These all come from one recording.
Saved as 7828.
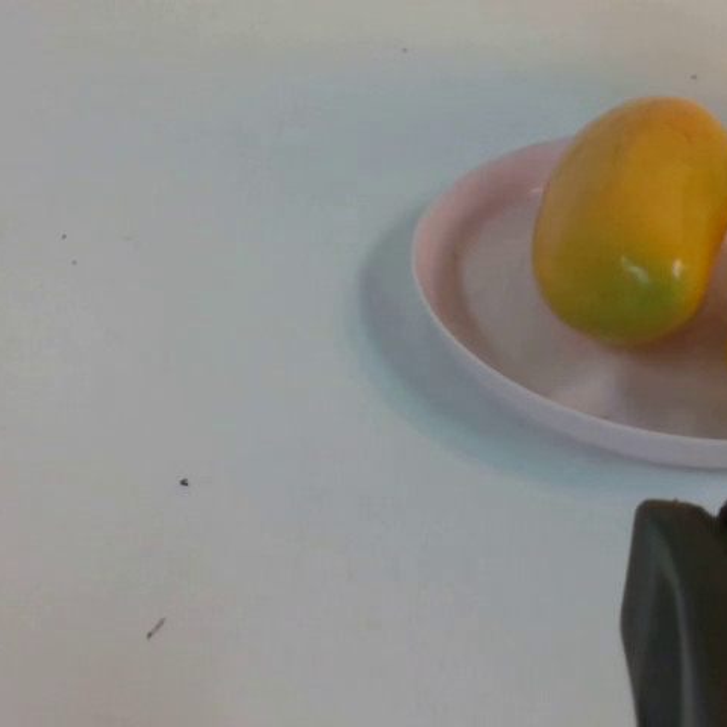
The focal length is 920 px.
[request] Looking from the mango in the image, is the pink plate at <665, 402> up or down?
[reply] Down.
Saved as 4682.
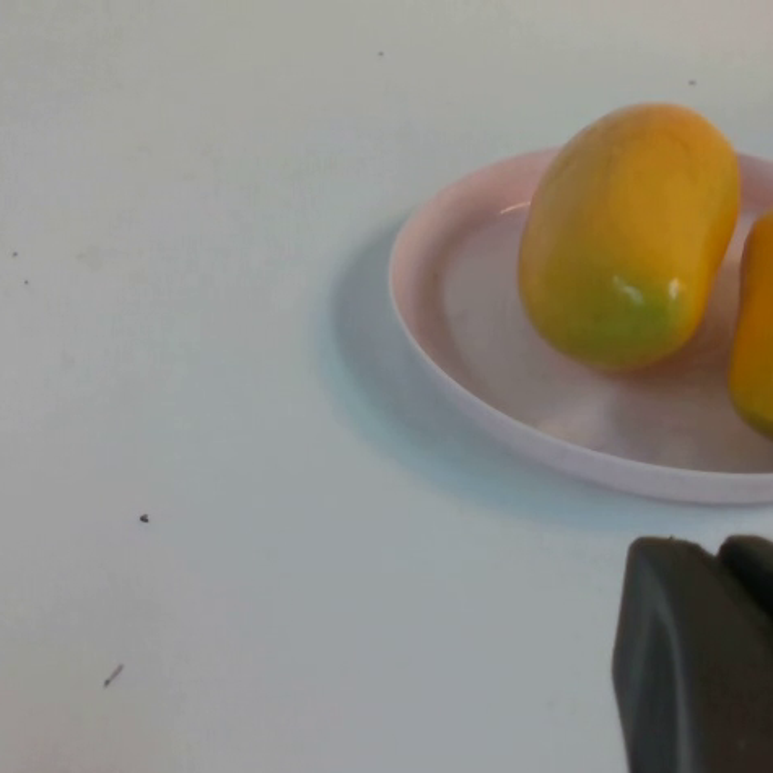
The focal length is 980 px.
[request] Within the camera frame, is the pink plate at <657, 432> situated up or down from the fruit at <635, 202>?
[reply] Down.
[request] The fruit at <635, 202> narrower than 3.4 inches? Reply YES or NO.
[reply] YES.
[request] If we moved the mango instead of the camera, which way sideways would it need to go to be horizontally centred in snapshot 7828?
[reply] Left.
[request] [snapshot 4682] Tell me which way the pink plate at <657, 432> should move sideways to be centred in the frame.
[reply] Left.
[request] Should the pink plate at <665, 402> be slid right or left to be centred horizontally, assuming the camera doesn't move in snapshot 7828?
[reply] Left.
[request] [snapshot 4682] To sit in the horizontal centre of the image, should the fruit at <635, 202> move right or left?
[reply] Left.
